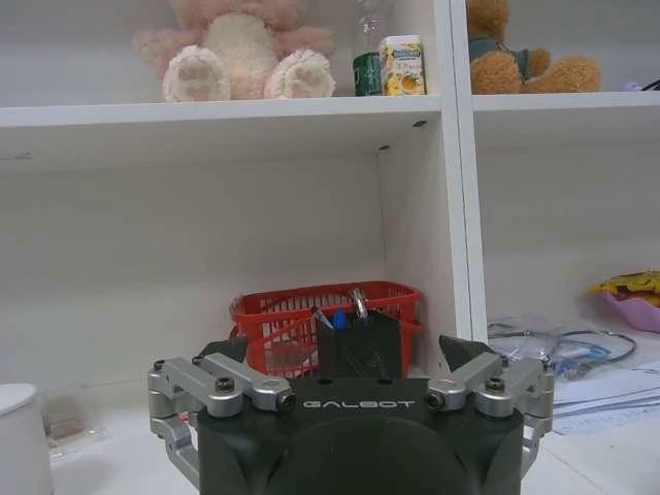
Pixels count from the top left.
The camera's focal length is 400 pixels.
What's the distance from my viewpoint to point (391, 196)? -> Around 63.3cm
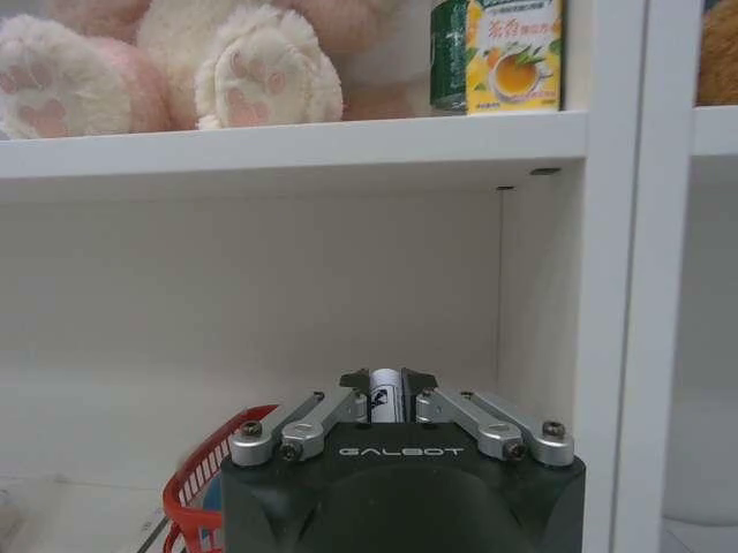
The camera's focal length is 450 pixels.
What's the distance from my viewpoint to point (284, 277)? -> Around 45.4cm
